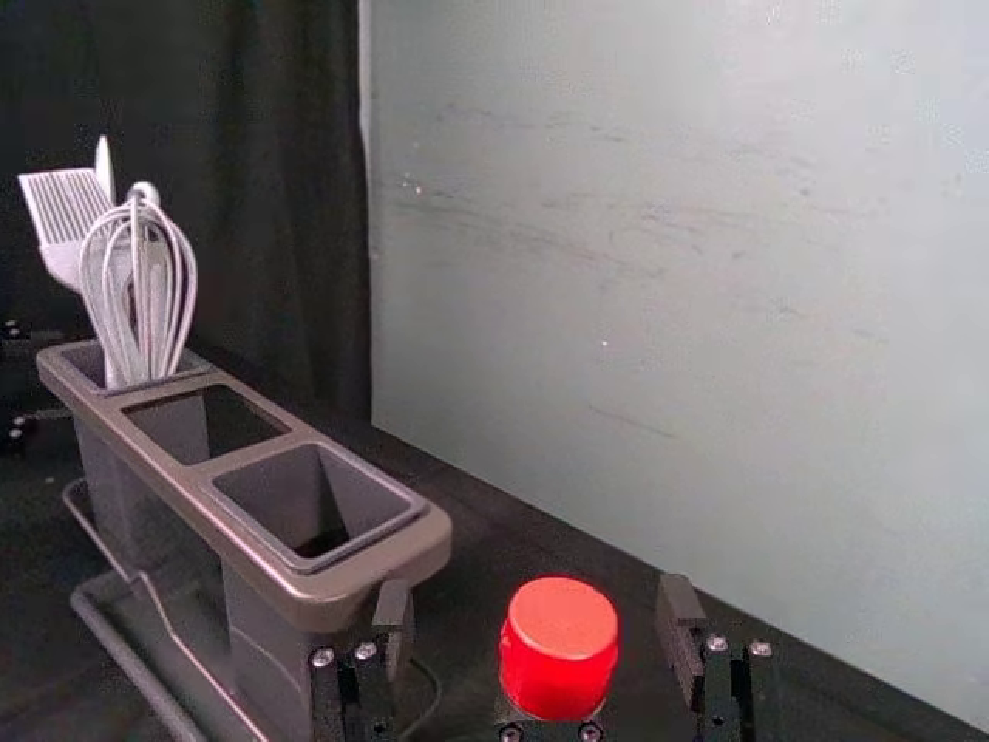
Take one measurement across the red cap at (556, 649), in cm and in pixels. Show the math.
Physical span ≈ 3.0 cm
Opposite edges: (499, 649), (618, 649)
Span in pixels = 618 - 499 = 119 px
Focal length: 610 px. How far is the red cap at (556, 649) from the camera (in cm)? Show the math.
Distance from the camera = focal length * physical span / span in pixels = 610 * 3.0 / 119 = 15.4 cm
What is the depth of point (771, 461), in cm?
66.8
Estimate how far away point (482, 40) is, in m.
0.741
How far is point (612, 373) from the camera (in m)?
0.757
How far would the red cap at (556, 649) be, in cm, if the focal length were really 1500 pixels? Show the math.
Distance from the camera = focal length * physical span / span in pixels = 1500 * 3.0 / 119 = 37.8 cm
